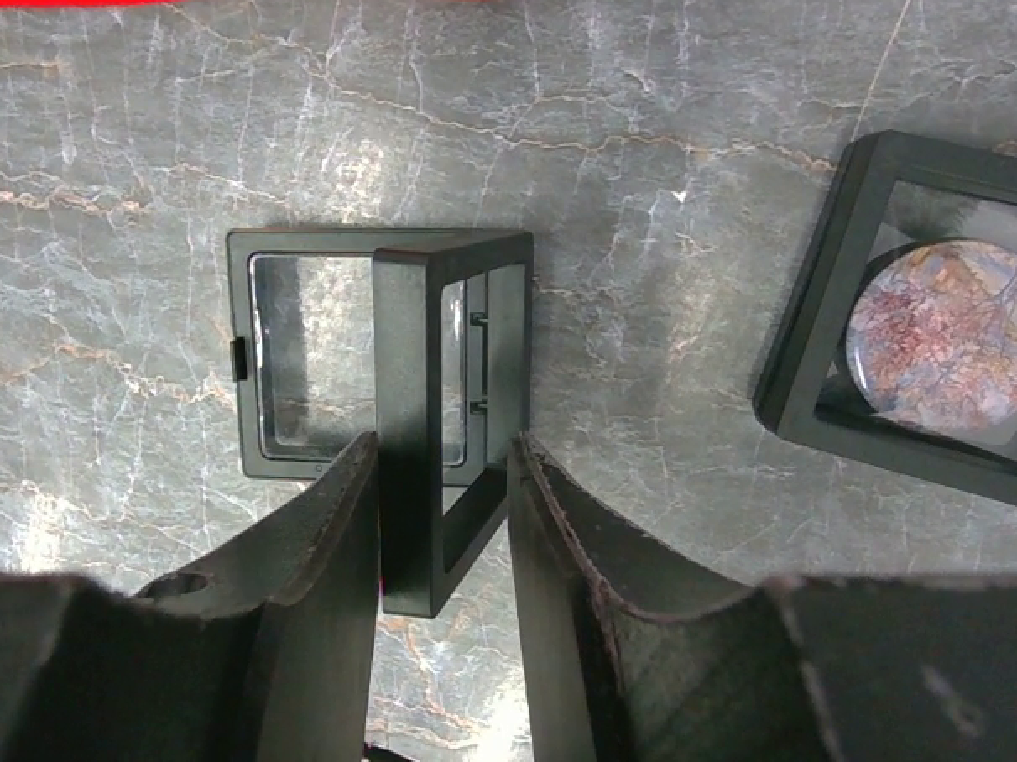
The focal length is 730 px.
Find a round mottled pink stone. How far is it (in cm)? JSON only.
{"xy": [952, 331], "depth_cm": 15.9}
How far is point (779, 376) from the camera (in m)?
0.168
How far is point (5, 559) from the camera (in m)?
0.253
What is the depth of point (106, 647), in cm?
3.8
